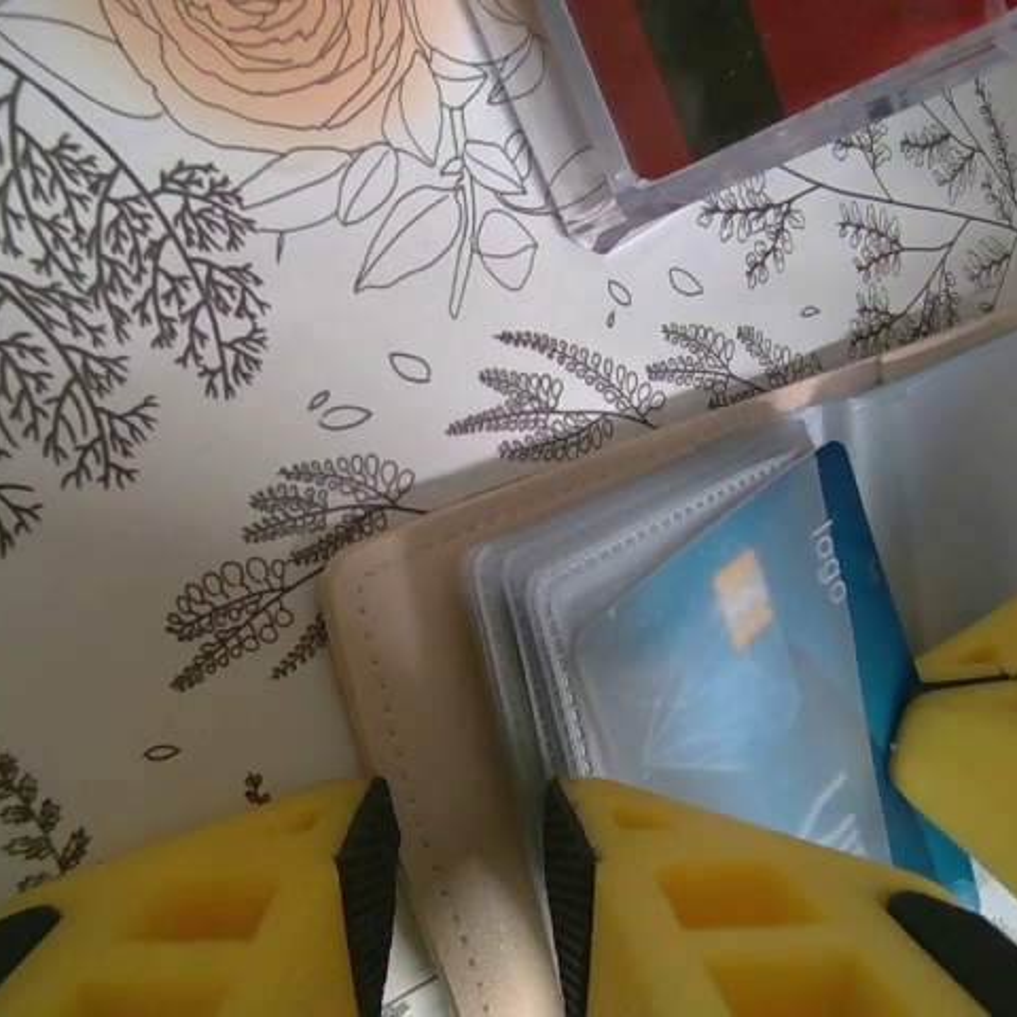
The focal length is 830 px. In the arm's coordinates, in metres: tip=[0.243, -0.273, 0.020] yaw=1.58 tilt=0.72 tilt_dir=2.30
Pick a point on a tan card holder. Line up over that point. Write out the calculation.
Tan card holder: at (395, 604)
Going straight down, the gripper lands at: (451, 800)
Error right in the image ≈ -0.007 m
Error up in the image ≈ 0.024 m
Image right, in the arm's axes = (cos(yaw), sin(yaw)) = (cos(1.58), sin(1.58)) = (-0.009, 1.000)
Image up, in the arm's axes = (-sin(yaw), cos(yaw)) = (-1.000, -0.009)
Move = error right × image right + error up × image up = -0.007 × (-0.009, 1.000) + 0.024 × (-1.000, -0.009) = (-0.024, -0.007) m
New position = tip + move = (0.243, -0.273) + (-0.024, -0.007) = (0.219, -0.280) m
Distance to move = √((-0.024)² + (-0.007)²) = 0.025 m
Lined up before moving (within 0.02 m)? 0.025 ≥ 0.02, so no
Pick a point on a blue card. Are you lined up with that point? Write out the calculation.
Blue card: at (748, 683)
Going straight down, the gripper lands at: (451, 800)
Error right in the image ≈ 0.035 m
Error up in the image ≈ 0.013 m
Image right, in the arm's axes = (cos(yaw), sin(yaw)) = (cos(1.58), sin(1.58)) = (-0.009, 1.000)
Image up, in the arm's axes = (-sin(yaw), cos(yaw)) = (-1.000, -0.009)
Move = error right × image right + error up × image up = 0.035 × (-0.009, 1.000) + 0.013 × (-1.000, -0.009) = (-0.013, 0.035) m
New position = tip + move = (0.243, -0.273) + (-0.013, 0.035) = (0.230, -0.238) m
Distance to move = √((-0.013)² + 0.035²) = 0.037 m
Lined up (within 0.02 m)? 0.037 ≥ 0.02, so no
